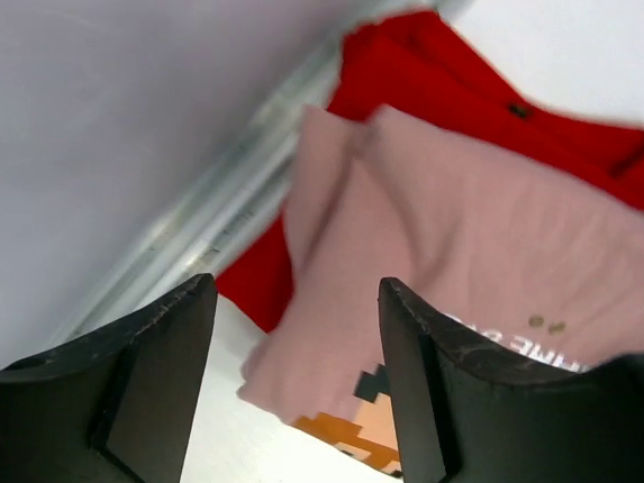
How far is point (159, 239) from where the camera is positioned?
0.300 metres

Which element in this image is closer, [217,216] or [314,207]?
[314,207]

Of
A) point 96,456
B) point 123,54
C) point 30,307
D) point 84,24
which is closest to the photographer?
point 96,456

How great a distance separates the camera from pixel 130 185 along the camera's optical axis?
0.235 m

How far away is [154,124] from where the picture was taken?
20.5 centimetres

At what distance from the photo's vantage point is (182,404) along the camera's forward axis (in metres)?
0.091

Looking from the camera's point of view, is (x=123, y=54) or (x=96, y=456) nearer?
(x=96, y=456)

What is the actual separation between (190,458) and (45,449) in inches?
2.04

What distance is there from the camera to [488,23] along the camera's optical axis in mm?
276

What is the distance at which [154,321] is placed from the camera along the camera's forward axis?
0.099m

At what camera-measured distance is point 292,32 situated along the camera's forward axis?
0.249 metres

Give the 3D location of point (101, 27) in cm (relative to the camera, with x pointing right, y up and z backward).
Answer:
(-6.9, 6.7, -13.4)

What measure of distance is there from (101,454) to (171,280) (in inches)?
9.85

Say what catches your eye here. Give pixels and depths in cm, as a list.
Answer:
- red shirt [454,85]: 26.5 cm

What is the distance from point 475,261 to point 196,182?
188 millimetres

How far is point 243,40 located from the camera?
0.214 metres

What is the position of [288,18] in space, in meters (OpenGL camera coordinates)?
(-0.018, 0.119, -0.233)

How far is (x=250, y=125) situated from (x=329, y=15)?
0.086m
